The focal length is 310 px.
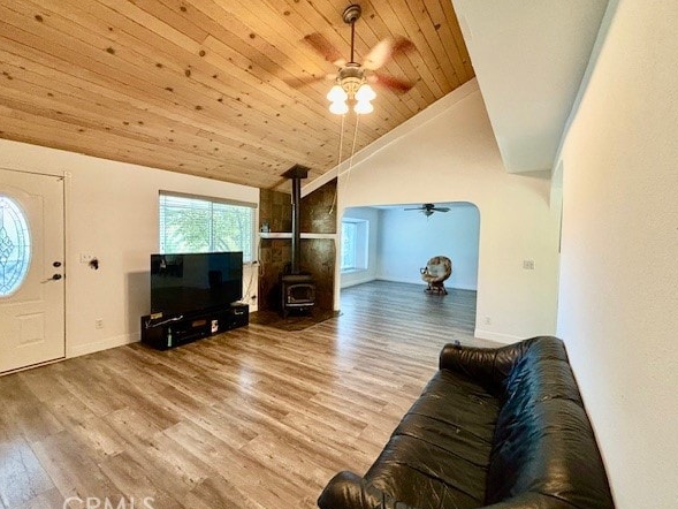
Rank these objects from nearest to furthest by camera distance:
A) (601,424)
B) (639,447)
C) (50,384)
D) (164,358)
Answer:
(639,447), (601,424), (50,384), (164,358)

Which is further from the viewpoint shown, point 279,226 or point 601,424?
point 279,226

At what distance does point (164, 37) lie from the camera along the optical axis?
2.24m

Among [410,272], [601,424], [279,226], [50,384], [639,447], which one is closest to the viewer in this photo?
[639,447]

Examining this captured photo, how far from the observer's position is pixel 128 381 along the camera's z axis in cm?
297

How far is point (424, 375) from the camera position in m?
3.31

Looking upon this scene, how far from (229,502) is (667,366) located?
2015 mm

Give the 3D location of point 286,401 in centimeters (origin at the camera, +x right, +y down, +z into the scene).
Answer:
(-47, 128, 275)

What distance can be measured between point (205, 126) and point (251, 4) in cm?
152

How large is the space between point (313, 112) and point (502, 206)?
2.80m

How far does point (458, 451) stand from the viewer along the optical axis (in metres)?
1.61

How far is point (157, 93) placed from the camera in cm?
274

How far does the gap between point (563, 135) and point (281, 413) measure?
335 centimetres

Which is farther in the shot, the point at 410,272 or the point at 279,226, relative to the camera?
the point at 410,272

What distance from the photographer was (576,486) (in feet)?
3.06

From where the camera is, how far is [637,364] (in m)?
0.82

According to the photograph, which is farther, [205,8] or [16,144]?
[16,144]

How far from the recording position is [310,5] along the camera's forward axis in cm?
229

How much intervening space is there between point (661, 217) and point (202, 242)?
4.95 metres

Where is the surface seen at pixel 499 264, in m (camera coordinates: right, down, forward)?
(2.19, 0.13, 4.31)

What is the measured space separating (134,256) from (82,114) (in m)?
1.79

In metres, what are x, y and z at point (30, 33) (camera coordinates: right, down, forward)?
(-2.03, -1.45, 1.97)

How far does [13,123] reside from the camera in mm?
2691
